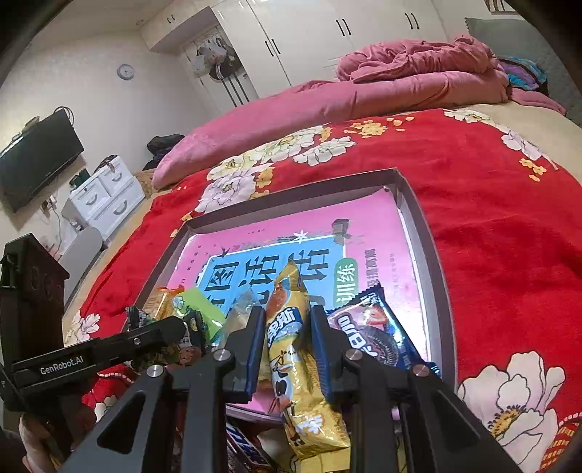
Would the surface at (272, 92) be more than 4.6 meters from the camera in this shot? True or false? False
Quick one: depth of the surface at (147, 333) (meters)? 0.120
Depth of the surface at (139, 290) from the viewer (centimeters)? 29.1
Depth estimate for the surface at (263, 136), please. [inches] 20.6
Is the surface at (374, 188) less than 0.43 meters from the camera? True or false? True
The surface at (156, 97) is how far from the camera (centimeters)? 179.5
